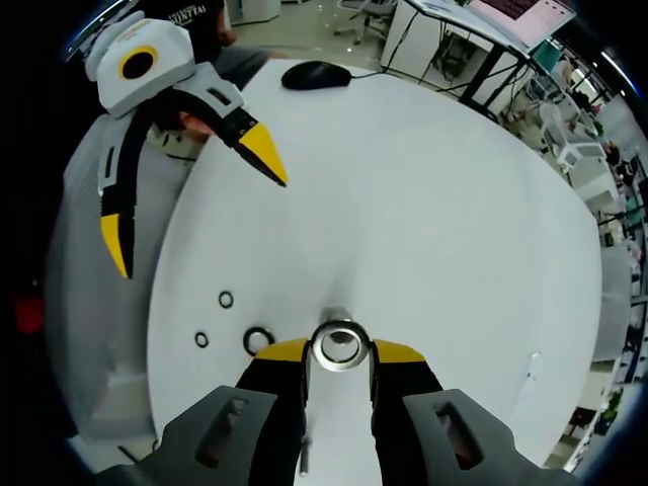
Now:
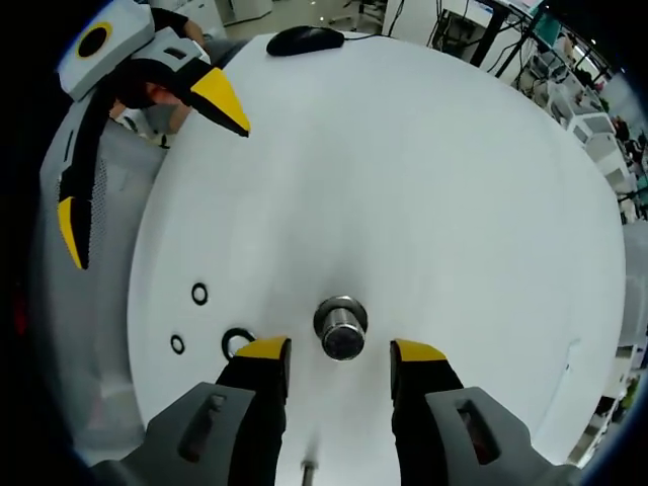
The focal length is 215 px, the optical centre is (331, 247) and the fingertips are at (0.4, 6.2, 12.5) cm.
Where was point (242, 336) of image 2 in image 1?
[261, 333]
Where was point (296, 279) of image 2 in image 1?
[305, 290]
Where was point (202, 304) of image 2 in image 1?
[228, 308]
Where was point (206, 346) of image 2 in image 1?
[228, 342]
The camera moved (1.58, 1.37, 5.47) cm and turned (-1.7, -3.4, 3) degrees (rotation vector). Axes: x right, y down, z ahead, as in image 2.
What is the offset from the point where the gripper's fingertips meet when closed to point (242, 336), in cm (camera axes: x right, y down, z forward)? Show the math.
Same point in image 1: (261, 333)
Lens distortion: too large to triangulate
Depth by eye ≈ 14.8 cm
Right of the camera ≈ -7.0 cm
Down from the camera ≈ 7.0 cm
From the fingertips = (right, down, depth) - fingertips = (-7.0, 7.0, 14.8) - (0.4, 6.2, 12.5) = (-7.4, 0.8, 2.3) cm
Between the fingers? no
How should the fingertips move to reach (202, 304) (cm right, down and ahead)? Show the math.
Same point in image 1: (228, 308)
Lens distortion: too large to triangulate
Depth by eye ≈ 15.3 cm
Right of the camera ≈ -10.9 cm
Down from the camera ≈ 4.8 cm
From the fingertips = (right, down, depth) - fingertips = (-10.9, 4.8, 15.3) - (0.4, 6.2, 12.5) = (-11.3, -1.4, 2.8) cm
Between the fingers? no
